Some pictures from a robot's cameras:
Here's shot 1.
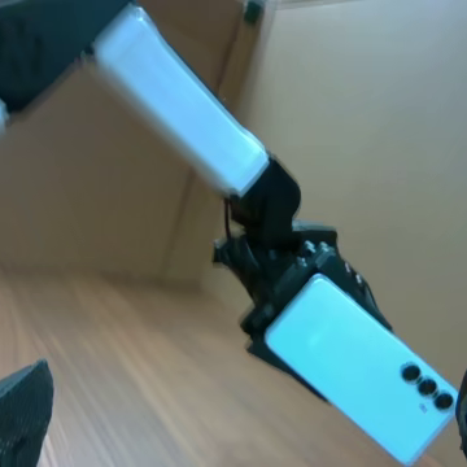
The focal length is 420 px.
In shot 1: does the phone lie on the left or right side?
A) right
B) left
A) right
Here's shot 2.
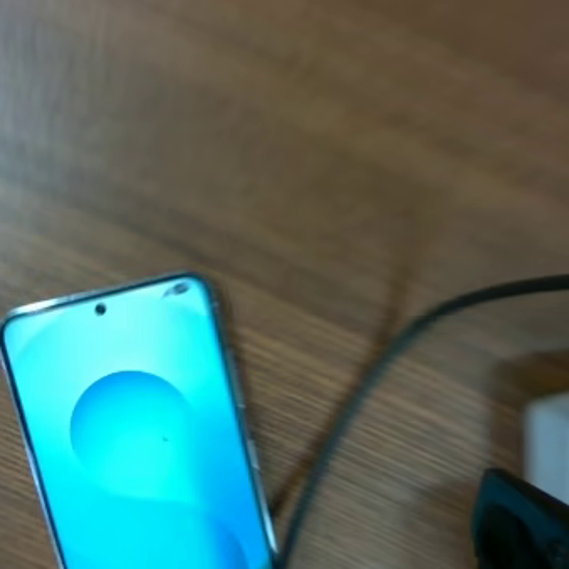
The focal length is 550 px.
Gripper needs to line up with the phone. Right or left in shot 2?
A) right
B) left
B) left
